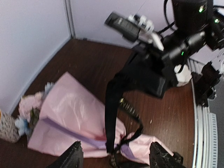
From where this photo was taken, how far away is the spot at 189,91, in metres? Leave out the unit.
0.452
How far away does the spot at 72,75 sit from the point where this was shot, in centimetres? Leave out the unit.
47.3
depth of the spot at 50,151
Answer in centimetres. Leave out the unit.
26.9
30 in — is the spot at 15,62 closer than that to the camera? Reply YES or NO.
YES
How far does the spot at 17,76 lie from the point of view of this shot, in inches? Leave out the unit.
14.9
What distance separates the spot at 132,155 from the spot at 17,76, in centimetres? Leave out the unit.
51.8
